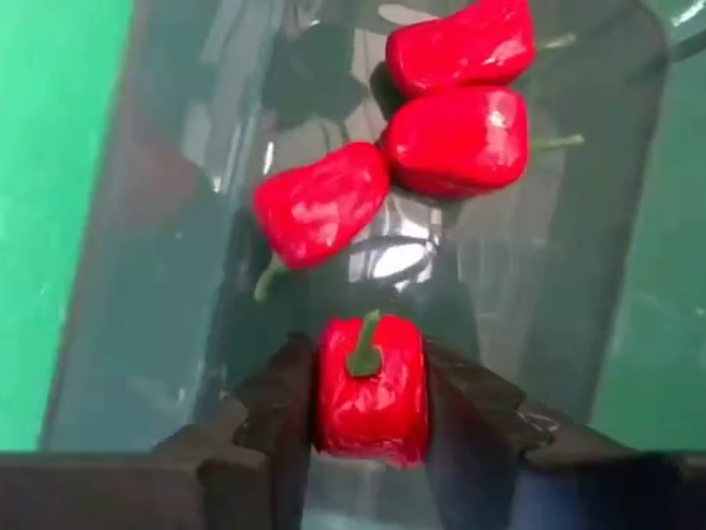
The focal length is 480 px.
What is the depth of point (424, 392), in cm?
8.8
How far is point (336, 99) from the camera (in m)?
0.14
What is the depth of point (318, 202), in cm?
11.4
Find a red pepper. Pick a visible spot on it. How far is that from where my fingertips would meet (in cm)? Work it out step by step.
Where the fingertips would meet: pixel (362, 352), depth ≈ 11.0 cm
Red pepper: pixel (369, 386), depth ≈ 8.8 cm
Forward = object depth - fingertip depth = 8.8 - 11.0 = -2.2 cm
Right of the fingertips ≈ -0.1 cm
Down from the fingertips ≈ 0.2 cm
Straight-line distance = √(forward² + right² + down²) = √((-2.2)² + (-0.1)² + 0.2²) = 2.2 cm
